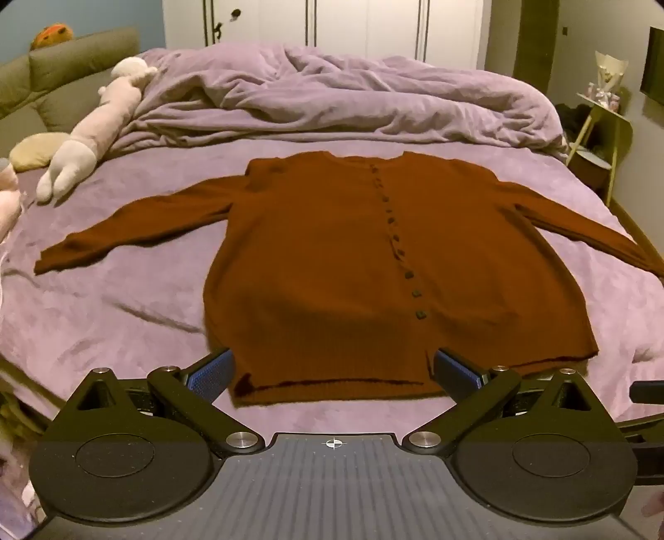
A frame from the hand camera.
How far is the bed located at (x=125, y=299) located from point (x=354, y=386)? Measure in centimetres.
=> Somewhere around 30.4 centimetres.
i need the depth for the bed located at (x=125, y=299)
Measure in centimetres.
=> I'd estimate 33.9 centimetres.
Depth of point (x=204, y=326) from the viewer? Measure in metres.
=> Somewhere near 0.329 metres.
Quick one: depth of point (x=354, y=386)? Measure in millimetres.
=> Approximately 284 millimetres.
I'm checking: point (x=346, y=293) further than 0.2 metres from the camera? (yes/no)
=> yes
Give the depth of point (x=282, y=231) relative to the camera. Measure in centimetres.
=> It's 43.3 centimetres away.
